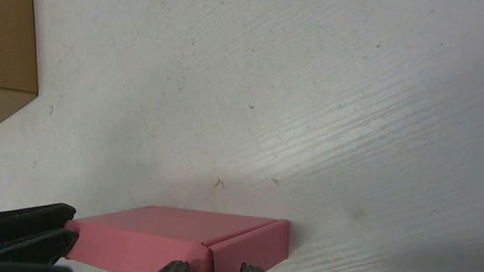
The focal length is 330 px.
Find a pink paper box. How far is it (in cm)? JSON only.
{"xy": [131, 243], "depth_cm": 17.4}
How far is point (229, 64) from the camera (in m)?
0.240
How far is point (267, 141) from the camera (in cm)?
21.9
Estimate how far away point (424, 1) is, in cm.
16.7
